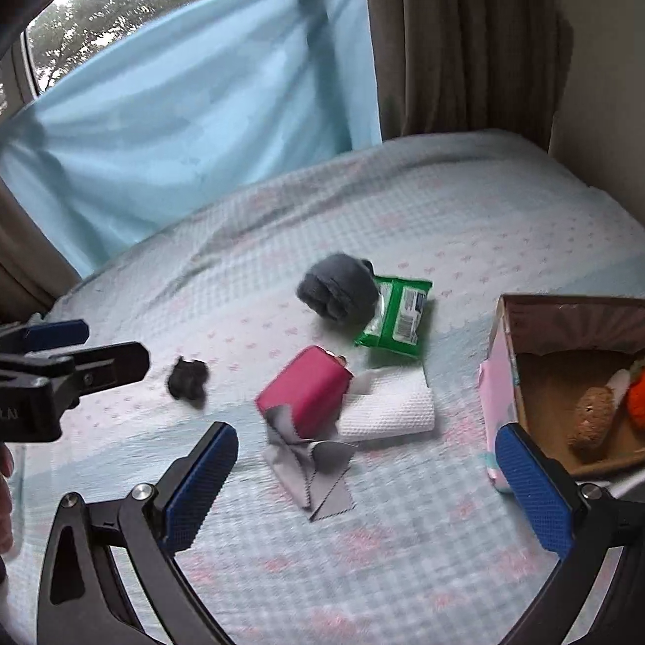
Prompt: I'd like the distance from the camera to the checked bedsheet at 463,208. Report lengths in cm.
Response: 49.1

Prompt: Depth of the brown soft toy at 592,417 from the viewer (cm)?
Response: 23.0

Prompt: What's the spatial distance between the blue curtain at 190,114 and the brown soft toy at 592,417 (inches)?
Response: 42.1

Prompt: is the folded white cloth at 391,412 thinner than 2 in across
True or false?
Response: False.

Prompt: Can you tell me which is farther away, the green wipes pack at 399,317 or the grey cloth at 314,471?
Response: green wipes pack

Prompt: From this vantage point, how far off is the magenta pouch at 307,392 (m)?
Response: 0.305

